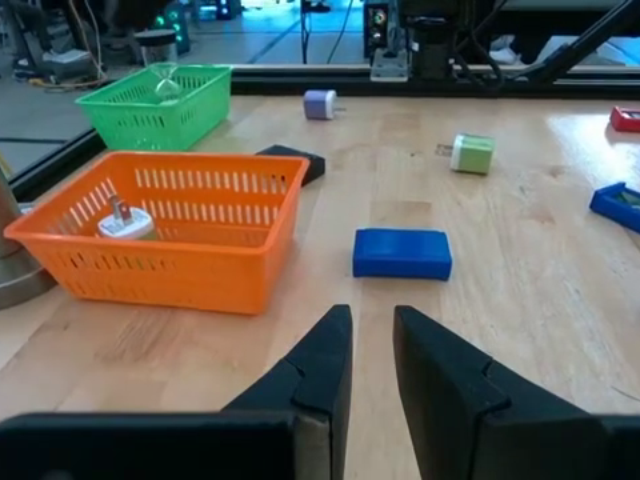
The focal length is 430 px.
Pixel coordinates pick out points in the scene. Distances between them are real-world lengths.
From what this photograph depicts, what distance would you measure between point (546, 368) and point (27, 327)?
292 millimetres

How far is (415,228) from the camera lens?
1.066 feet

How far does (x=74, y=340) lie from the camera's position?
24.7 cm

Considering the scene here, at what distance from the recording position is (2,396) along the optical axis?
21.8 cm

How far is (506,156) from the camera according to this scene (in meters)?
0.420

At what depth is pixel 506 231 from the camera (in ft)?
1.042

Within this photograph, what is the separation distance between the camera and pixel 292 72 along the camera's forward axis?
2.124ft

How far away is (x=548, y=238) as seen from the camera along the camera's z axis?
30.7cm

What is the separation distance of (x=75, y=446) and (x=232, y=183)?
0.288 metres

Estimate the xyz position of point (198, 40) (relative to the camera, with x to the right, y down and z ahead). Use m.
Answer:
(-1.216, -1.990, 4.342)

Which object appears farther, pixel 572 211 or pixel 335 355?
pixel 572 211

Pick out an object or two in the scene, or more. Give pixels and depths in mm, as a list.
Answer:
- green-and-white plug [474,152]: 381 mm
- blue block [403,254]: 274 mm

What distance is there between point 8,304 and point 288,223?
18.1cm

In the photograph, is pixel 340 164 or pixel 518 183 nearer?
pixel 518 183

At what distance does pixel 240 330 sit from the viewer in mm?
248

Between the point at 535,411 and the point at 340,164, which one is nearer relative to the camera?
the point at 535,411

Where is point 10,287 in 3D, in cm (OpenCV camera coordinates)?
(-19.0, 2.9, 26.7)

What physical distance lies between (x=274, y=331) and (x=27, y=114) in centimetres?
374.5
